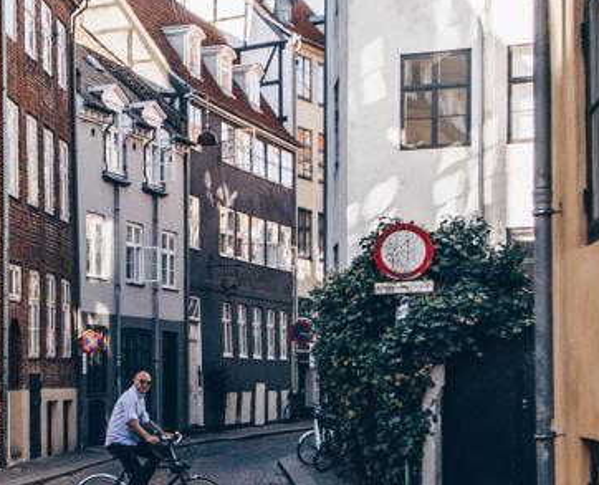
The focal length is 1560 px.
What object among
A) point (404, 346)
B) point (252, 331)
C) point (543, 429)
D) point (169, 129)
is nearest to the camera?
point (543, 429)

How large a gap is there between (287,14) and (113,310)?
22.8 meters

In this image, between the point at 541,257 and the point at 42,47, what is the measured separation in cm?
2636

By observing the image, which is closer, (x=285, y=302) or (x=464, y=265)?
(x=464, y=265)

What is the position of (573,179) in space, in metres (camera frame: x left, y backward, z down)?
(-1.38, -8.02, -0.32)

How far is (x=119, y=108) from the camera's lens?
39151 mm

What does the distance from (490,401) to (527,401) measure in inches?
18.9

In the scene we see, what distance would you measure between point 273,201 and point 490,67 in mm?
30636

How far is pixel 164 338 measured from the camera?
43587 mm

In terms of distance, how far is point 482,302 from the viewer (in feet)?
65.9

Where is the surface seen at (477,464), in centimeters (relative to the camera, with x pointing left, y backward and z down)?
(-230, -2061, 288)

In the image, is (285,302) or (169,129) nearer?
(169,129)

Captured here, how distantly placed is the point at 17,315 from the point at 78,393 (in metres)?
5.42

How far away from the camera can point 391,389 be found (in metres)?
20.3

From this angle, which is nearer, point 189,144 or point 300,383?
point 189,144

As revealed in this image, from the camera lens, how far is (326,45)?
31.5 metres

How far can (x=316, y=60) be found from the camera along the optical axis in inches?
2358

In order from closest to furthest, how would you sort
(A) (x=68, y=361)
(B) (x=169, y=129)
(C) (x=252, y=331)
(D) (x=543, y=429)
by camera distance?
(D) (x=543, y=429) < (A) (x=68, y=361) < (B) (x=169, y=129) < (C) (x=252, y=331)

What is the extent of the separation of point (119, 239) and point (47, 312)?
6314 mm

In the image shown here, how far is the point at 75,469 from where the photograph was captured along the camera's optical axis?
93.8 feet

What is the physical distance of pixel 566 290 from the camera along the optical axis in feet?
27.3

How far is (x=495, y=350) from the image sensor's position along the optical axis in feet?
67.1

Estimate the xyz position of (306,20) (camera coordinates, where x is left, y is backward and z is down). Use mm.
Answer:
(-295, -61599, -8761)
